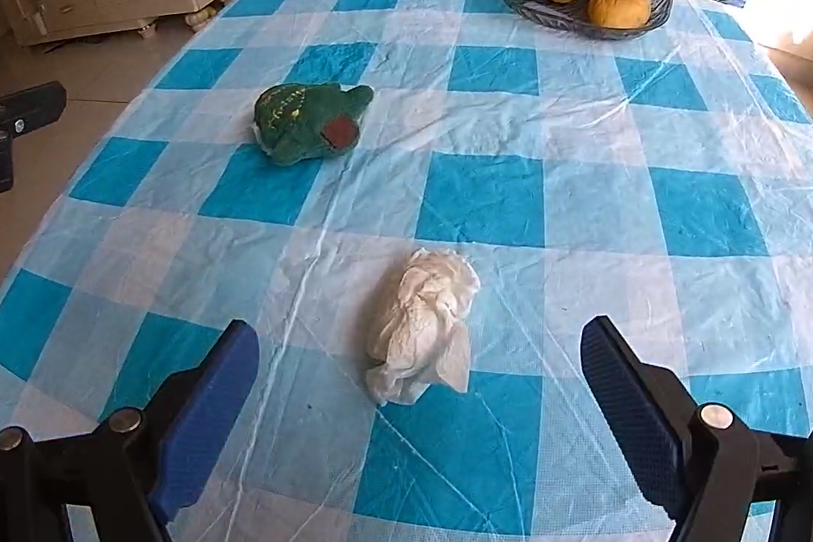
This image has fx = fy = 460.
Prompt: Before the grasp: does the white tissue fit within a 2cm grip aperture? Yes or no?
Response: no

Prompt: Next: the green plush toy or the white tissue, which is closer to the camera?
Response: the white tissue

